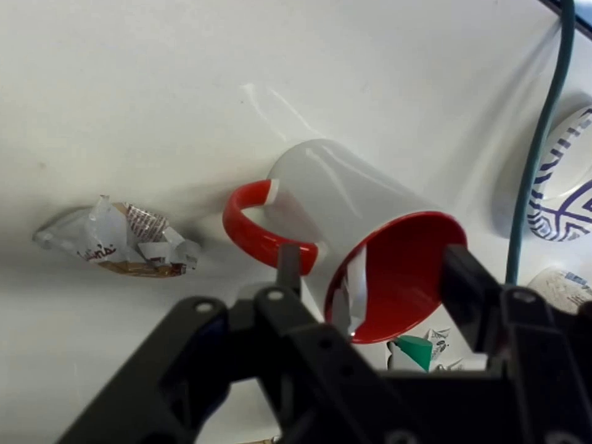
Which is the closer of the two, point (99,69) or point (212,203)? Tell me briefly. Measured from the camera, the closer of point (99,69) and point (212,203) is point (99,69).
How far does the camera sit from point (110,327)? A rough figure will do. Tell me briefly. The depth of point (110,327) is 32cm.
What's the z-distance of point (484,92) from the camera? A rough figure will do. Tell me briefly. The estimated depth of point (484,92) from the camera is 34cm.
does point (230,115) sit further than 17cm away from the lens
Return a boolean. True
